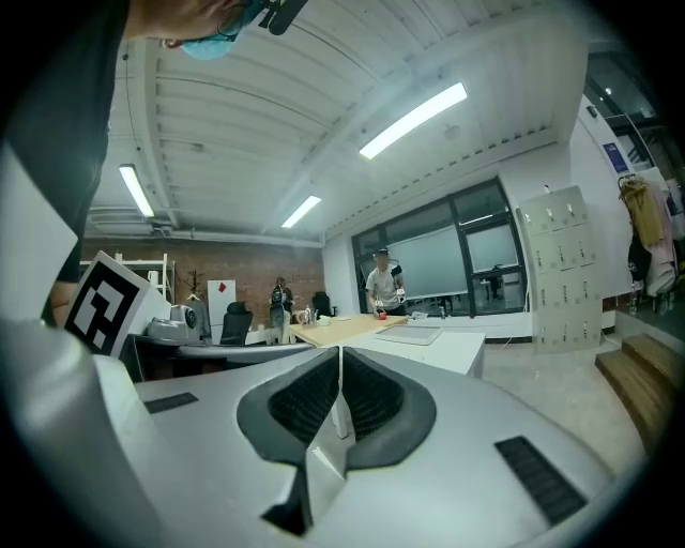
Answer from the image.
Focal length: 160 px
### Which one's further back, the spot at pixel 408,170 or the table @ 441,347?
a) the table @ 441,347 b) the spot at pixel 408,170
b)

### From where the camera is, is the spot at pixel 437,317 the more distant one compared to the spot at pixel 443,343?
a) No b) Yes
b)

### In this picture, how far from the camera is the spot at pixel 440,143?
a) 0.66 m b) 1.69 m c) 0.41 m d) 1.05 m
b)

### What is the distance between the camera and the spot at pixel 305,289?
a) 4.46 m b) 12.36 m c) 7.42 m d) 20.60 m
a)

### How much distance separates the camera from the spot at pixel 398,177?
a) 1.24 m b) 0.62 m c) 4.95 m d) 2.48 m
d)

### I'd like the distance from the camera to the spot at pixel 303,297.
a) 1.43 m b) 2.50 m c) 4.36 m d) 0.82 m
c)

